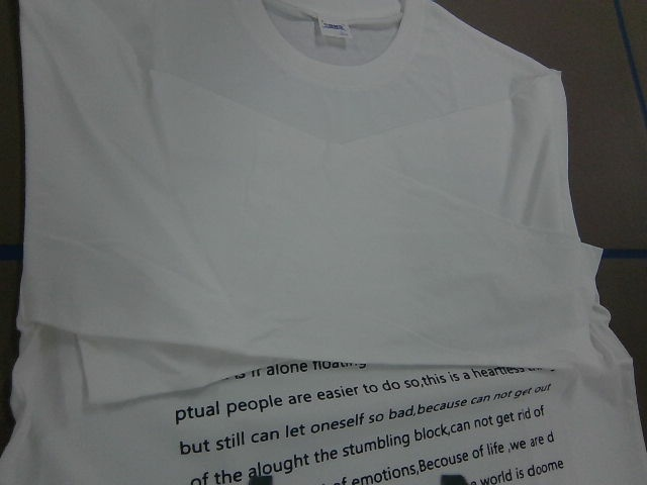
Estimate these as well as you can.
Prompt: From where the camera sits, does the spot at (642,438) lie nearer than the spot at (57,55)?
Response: no

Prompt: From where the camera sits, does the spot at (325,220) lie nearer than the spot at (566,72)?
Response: yes

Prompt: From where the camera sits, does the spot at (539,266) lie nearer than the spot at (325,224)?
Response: no

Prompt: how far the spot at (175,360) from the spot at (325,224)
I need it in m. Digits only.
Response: 0.151

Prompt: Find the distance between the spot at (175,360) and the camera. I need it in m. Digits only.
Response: 0.314

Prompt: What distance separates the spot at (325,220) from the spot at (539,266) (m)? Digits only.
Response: 0.215

